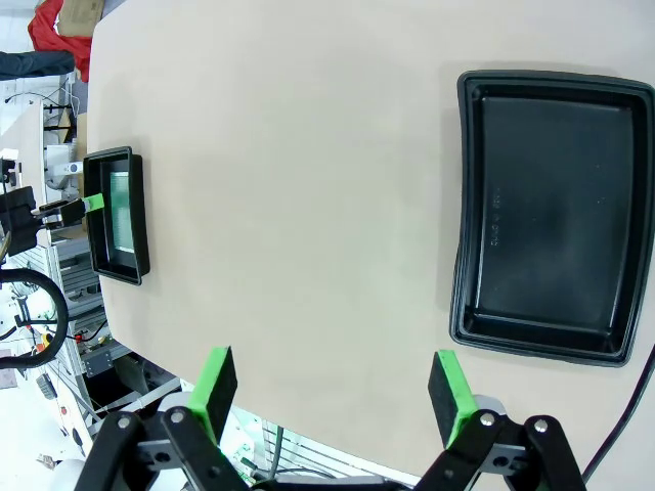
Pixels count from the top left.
Tell me the distance from the viewpoint to the surface at (124, 401).
=> The surface at (124, 401) has a depth from the camera of 2.262 m.
Find the distance between the surface at (345, 141) and the camera.
=> The depth of the surface at (345, 141) is 0.295 m.
What's the as-the-crow-flies distance from the surface at (345, 141) to the surface at (58, 404)?
=> Measured in 3D, the distance from the surface at (345, 141) to the surface at (58, 404) is 2.112 m.
